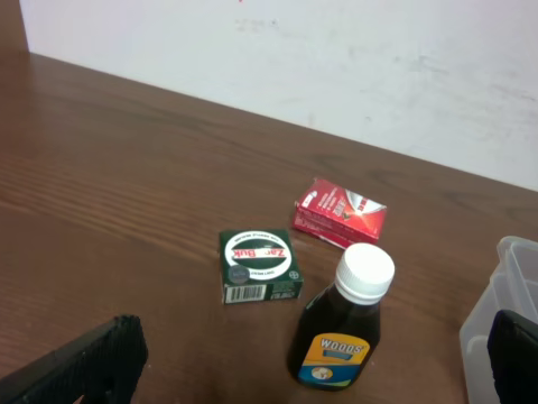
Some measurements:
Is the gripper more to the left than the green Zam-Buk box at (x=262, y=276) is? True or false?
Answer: False
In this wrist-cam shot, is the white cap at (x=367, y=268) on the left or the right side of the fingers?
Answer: right
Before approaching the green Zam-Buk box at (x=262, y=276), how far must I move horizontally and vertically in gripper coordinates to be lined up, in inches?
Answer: left: 1.4, down: 4.2
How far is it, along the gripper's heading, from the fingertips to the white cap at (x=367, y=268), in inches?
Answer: 3.5
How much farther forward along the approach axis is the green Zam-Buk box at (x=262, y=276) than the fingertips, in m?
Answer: 0.162
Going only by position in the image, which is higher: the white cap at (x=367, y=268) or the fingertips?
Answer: The white cap at (x=367, y=268)
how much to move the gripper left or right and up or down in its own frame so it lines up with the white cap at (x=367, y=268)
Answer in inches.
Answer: right: 1.3, down: 1.8
